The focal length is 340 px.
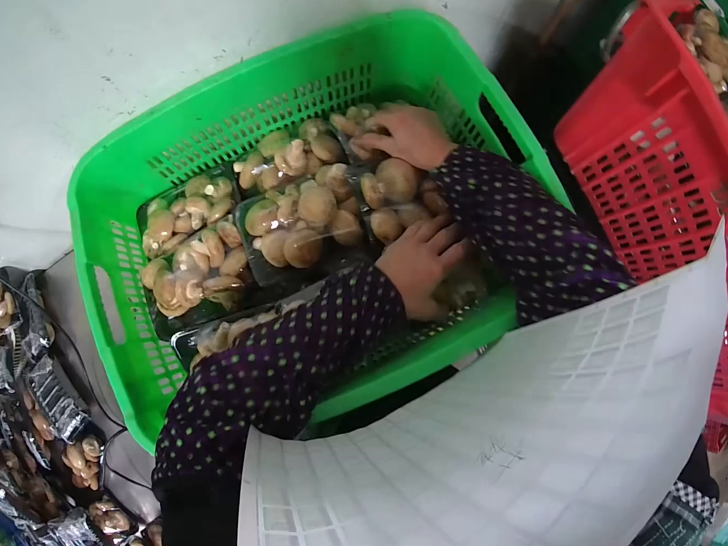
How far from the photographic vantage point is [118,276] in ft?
1.242

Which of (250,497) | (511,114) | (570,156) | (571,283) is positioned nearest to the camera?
(250,497)

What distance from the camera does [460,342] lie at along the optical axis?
323 mm

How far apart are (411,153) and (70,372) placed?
2.573 ft

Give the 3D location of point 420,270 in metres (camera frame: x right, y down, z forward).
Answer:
(0.058, -0.002, 0.345)

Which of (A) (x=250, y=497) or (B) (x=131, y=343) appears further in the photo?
(B) (x=131, y=343)

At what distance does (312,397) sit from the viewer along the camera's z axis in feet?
1.008

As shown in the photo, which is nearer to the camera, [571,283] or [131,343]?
[571,283]

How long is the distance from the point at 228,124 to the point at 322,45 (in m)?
0.185

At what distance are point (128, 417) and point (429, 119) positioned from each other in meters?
0.534

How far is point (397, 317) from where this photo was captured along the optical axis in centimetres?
34.4

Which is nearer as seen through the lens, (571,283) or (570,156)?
(571,283)

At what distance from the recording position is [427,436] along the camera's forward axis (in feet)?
0.711

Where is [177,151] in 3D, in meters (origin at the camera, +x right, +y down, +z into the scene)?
(-0.291, -0.185, 0.436)

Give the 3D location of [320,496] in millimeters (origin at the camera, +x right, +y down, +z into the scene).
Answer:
(-25, 140, 172)

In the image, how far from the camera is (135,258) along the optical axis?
0.436 metres

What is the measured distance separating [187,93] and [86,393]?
610 millimetres

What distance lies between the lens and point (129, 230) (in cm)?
44.1

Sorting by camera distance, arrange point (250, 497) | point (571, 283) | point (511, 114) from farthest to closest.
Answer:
point (511, 114) → point (571, 283) → point (250, 497)

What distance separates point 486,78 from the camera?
352mm

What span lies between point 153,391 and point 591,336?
1.546 ft

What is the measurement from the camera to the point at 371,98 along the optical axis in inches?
20.60

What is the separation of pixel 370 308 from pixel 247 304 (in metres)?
0.226
